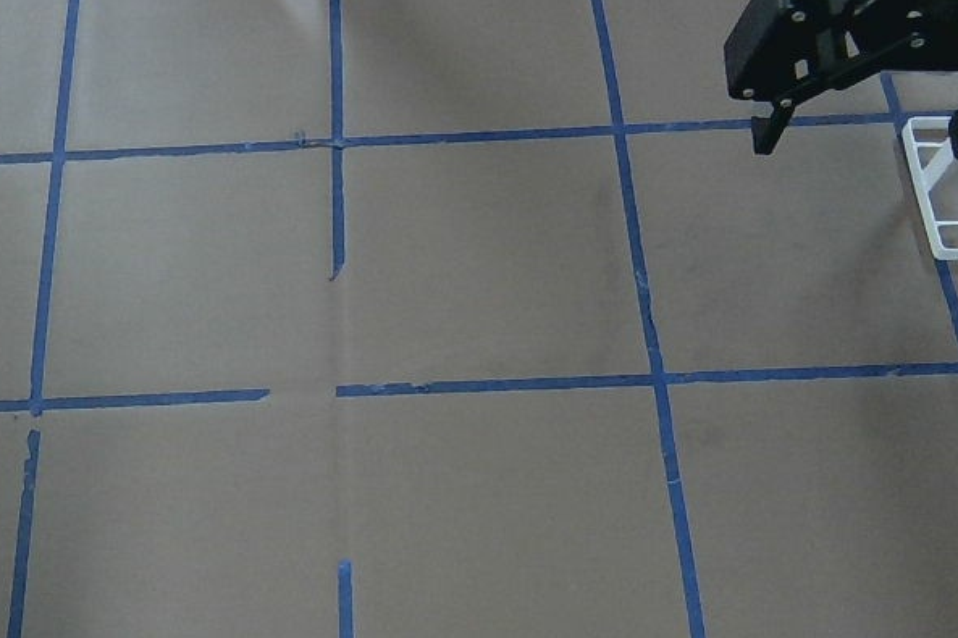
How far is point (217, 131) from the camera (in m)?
0.992
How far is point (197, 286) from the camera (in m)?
0.936
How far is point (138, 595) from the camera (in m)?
0.827
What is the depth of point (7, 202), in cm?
98.1
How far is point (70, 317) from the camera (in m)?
0.928
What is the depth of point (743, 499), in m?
0.832
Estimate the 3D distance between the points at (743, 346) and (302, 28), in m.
0.486
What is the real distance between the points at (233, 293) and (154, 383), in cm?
10.1
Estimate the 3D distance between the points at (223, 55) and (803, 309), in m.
0.548
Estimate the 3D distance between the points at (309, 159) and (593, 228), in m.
0.250
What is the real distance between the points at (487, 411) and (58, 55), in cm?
52.4
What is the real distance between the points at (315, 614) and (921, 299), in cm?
53.9
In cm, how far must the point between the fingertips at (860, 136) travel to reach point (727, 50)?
9.7
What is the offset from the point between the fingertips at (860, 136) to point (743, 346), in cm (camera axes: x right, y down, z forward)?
7.4, 8.1, 34.2
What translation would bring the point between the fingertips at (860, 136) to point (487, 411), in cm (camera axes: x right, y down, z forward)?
-12.8, 13.1, 32.9
